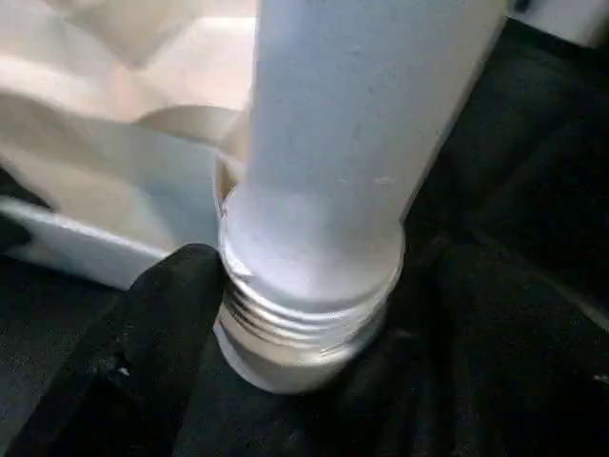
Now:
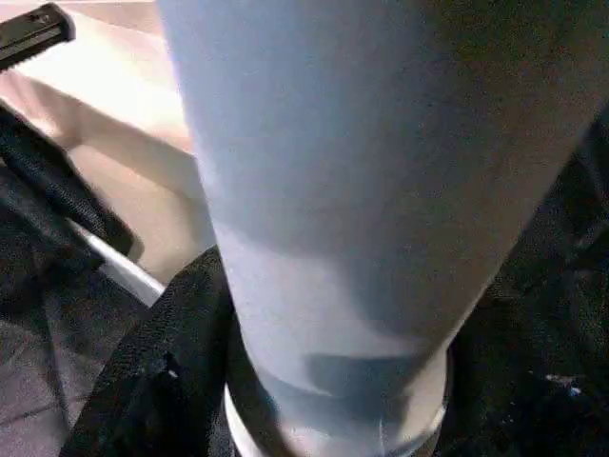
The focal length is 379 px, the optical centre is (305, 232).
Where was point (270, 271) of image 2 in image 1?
moved
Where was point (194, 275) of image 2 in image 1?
on the gripper
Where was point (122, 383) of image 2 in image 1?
on the gripper
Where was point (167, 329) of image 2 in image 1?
on the gripper
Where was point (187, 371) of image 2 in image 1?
on the gripper
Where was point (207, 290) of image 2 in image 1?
on the gripper
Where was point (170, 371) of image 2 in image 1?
on the gripper
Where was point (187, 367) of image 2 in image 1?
on the gripper
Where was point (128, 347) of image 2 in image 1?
on the gripper
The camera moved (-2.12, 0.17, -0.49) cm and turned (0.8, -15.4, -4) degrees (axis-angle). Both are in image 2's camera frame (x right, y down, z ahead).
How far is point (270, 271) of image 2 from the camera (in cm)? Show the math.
Same point in image 1: it moved, so can't triangulate
Depth by eye ≈ 5.7 cm
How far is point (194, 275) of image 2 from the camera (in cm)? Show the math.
Same point in image 1: it moves with the camera, so can't triangulate
Depth by eye ≈ 8.9 cm
